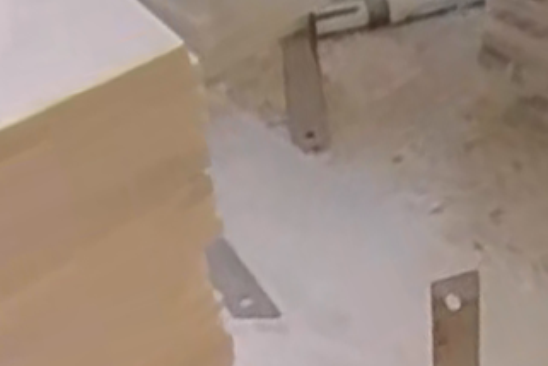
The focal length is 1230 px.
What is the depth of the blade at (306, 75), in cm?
64.0
